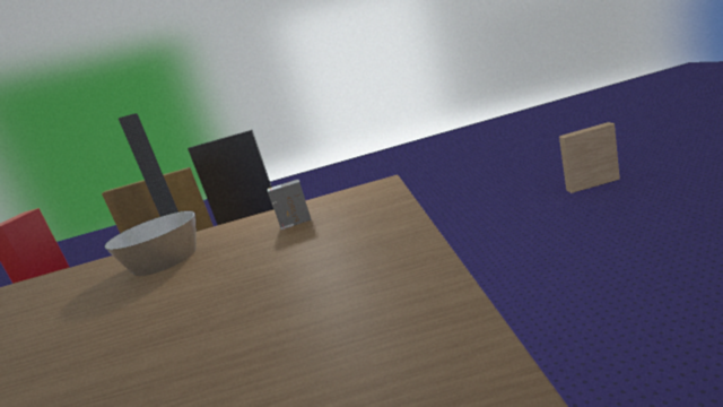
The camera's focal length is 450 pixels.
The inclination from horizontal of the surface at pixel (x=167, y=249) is 71°.
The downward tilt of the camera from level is 17°.
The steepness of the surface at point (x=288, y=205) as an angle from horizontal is 90°.
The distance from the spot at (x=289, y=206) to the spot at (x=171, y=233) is 22.7cm.
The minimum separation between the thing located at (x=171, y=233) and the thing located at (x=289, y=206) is 15.9cm.
